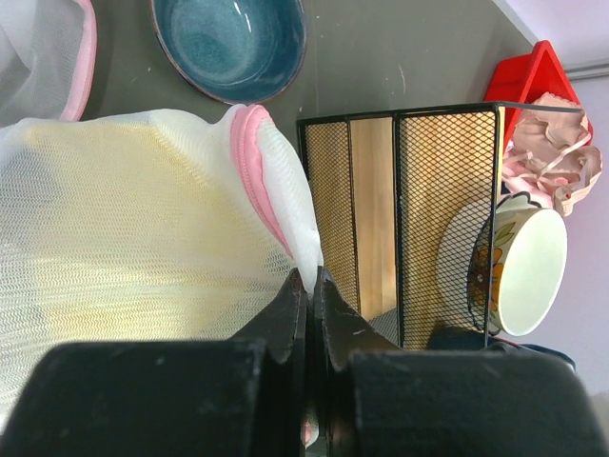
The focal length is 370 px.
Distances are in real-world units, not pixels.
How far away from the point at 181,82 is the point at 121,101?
5.9 cm

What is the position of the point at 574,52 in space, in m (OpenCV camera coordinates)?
(0.553, -0.368, 0.768)

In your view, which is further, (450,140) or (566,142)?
(566,142)

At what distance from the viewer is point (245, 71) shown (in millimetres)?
376

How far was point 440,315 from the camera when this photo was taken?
375 mm

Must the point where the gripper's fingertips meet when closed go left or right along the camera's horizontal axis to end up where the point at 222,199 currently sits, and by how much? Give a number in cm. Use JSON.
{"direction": "left", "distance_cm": 4.2}

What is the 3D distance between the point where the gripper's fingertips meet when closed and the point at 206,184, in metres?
0.069

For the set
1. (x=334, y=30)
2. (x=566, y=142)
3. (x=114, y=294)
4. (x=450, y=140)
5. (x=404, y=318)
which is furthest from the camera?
(x=566, y=142)

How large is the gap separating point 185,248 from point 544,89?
29.47 inches

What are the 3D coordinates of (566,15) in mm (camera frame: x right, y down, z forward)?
(468, -388, 669)

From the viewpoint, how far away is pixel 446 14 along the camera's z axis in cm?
55.6

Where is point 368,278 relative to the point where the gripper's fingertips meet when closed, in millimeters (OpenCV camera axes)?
(84, 52, 385)

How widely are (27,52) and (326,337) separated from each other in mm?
318

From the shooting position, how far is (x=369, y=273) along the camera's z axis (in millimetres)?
533

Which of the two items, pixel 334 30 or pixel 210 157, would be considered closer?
pixel 210 157

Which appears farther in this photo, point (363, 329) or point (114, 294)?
point (114, 294)

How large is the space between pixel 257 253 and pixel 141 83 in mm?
259

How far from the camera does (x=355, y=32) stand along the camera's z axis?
1.526 feet

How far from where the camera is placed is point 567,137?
65.8cm

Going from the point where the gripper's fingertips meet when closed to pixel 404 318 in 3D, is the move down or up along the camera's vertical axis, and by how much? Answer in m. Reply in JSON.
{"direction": "down", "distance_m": 0.069}

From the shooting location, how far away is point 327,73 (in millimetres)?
452

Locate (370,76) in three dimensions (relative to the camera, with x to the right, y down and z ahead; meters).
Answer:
(0.081, -0.202, 0.492)

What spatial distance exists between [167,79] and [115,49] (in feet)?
0.158

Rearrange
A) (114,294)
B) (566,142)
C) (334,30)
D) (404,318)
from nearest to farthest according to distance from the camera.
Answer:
1. (114,294)
2. (404,318)
3. (334,30)
4. (566,142)

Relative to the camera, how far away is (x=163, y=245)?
0.171 m

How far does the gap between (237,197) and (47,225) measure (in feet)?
0.266

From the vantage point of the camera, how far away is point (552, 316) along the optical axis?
2.533 ft
